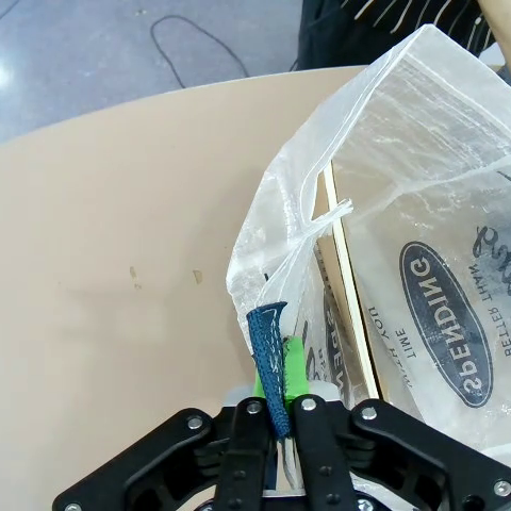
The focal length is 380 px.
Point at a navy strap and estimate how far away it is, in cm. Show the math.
Location: (263, 318)
Endpoints: (266, 306), (270, 413)
Apparent size = √((270 - 266)² + (413 - 306)²) = 107 px
True size ≈ 3.4 cm
Distance from the camera = focal length × true size / apparent size = 380 × 3.4 / 107 = 12.1 cm
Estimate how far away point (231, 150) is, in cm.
35.6
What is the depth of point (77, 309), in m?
0.303
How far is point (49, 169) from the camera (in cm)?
30.8
